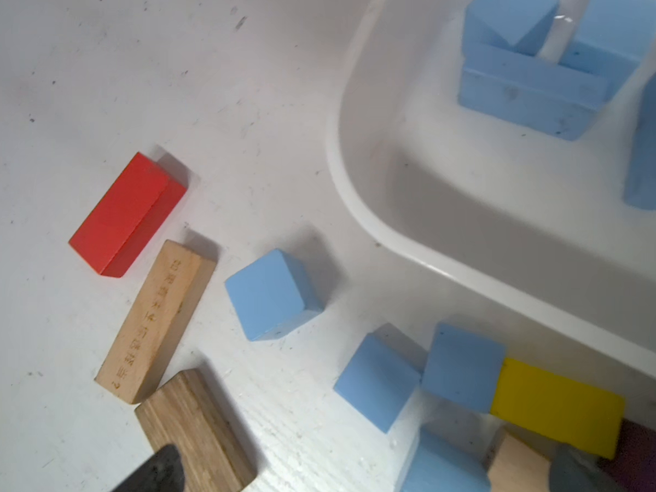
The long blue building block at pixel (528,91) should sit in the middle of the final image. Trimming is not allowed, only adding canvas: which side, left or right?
right
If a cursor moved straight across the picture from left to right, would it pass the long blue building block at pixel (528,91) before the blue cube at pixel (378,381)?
no
